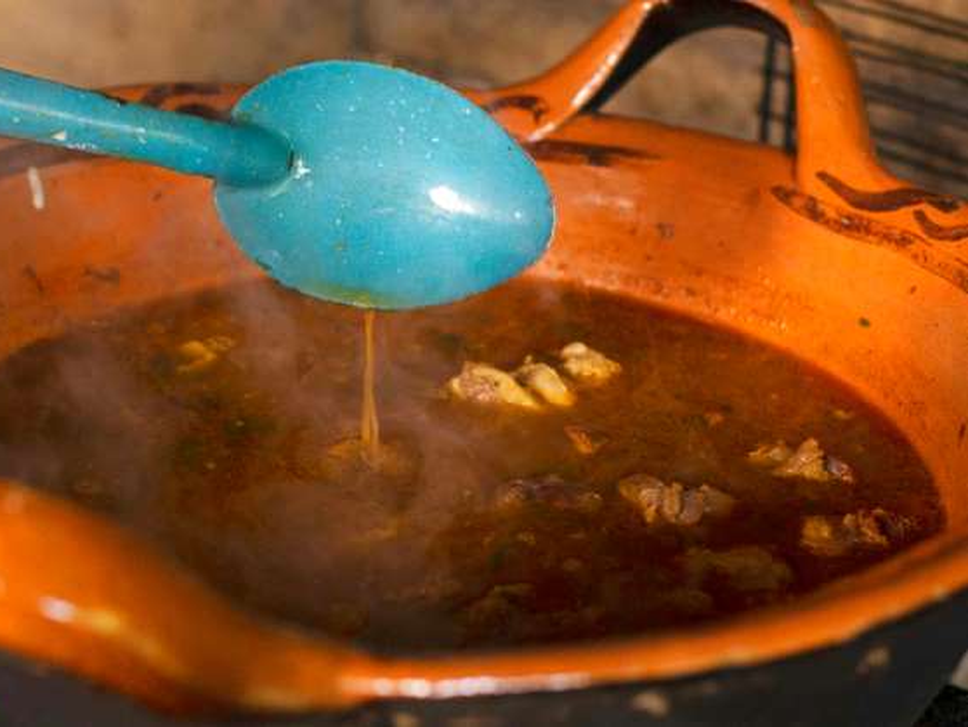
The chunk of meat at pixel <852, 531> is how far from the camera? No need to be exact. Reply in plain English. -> Looking through the camera, the chunk of meat at pixel <852, 531> is about 72 cm away.
